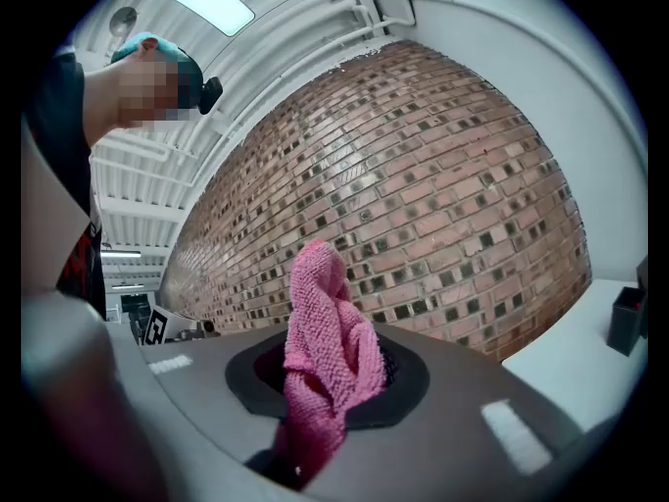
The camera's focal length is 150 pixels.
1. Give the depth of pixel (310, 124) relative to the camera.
Approx. 69.7 cm
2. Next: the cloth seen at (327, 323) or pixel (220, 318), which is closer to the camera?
The cloth seen at (327, 323)
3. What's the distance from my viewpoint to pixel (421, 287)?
Approx. 44.1 cm
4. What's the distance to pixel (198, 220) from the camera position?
Approx. 130.2 cm
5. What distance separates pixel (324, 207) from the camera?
Approx. 61.6 cm
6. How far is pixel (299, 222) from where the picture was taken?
Approx. 67.1 cm
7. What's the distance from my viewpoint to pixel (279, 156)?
Approx. 77.6 cm
